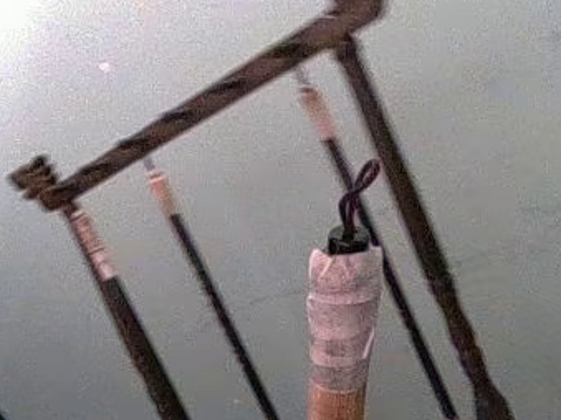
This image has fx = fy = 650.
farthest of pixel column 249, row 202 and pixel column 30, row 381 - pixel column 30, row 381
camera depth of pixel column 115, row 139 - 0.672 metres
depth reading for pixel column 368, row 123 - 0.309 metres
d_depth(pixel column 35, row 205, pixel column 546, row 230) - 0.330 metres
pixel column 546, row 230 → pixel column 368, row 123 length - 0.217 metres
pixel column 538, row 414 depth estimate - 0.507 metres
